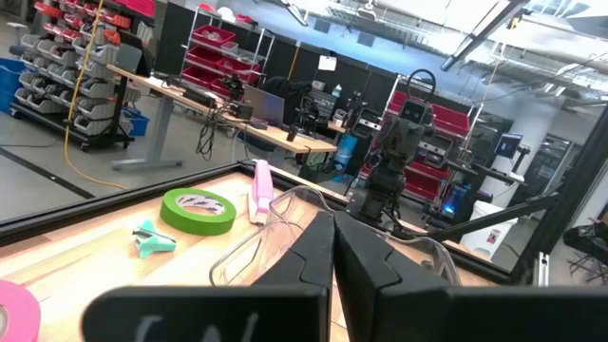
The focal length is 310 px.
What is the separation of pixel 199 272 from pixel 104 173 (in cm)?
249.2

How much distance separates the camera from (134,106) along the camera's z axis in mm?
3207

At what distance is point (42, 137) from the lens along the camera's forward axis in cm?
260.1

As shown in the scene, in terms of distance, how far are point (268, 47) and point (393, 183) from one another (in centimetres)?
496.3

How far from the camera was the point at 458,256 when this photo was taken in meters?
0.730

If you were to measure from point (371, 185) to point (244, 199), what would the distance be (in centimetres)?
30.4

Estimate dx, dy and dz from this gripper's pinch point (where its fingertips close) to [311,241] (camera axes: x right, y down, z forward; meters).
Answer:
(-0.009, -0.001, -0.030)

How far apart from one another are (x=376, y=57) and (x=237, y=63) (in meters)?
2.268

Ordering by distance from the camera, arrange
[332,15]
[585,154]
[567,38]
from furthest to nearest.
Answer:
1. [332,15]
2. [567,38]
3. [585,154]

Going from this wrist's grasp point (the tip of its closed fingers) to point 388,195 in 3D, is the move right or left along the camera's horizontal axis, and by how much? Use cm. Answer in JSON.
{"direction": "right", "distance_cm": 18.7}

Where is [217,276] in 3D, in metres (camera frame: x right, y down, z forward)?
(-0.116, 0.133, 0.397)

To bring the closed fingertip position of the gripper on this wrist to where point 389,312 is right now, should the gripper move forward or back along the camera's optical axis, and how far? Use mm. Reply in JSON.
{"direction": "back", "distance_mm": 55}

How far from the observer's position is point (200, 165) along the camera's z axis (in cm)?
319.8

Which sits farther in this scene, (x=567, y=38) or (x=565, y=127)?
(x=565, y=127)

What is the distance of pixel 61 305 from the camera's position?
11.17 inches

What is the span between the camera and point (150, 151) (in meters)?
2.804

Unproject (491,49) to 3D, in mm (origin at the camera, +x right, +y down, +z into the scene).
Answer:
(2629, -1763, 4328)

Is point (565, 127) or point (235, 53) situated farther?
point (235, 53)

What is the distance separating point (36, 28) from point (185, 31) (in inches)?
103.90

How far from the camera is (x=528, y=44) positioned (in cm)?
380.2

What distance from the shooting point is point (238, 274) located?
42.0 centimetres

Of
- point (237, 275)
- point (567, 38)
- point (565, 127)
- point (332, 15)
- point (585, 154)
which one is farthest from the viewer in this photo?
point (332, 15)

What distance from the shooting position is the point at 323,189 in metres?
0.880

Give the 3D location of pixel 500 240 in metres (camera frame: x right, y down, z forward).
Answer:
(2.112, 0.730, 3.327)

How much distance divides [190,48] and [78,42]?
2.830 meters

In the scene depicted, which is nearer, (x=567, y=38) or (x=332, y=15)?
(x=567, y=38)

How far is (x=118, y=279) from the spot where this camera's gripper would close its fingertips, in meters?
0.329
